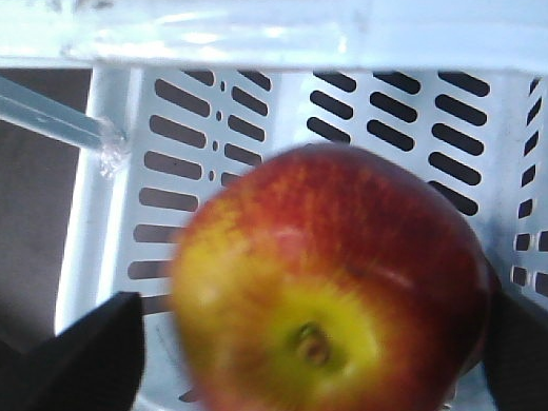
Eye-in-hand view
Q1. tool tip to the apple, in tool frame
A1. 0.1 in to the right, then 0.5 in up, then 0.3 in back

